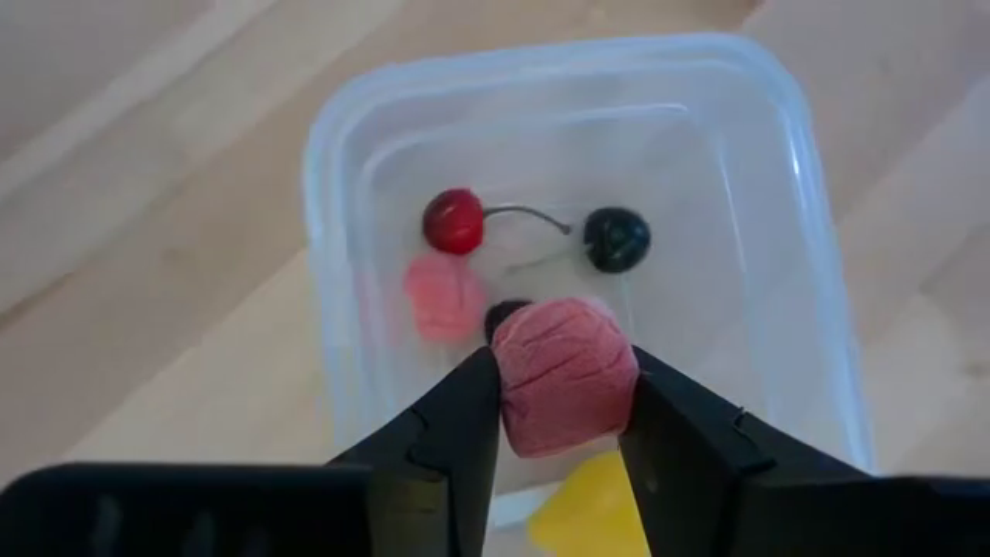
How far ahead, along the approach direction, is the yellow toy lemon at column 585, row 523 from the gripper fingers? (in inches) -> Approx. 2.3 in
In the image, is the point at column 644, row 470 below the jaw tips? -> Yes
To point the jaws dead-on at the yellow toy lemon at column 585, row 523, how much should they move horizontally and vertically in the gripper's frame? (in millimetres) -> 24 mm to the right; 102 mm down
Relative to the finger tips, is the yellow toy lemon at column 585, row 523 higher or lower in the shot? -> Lower
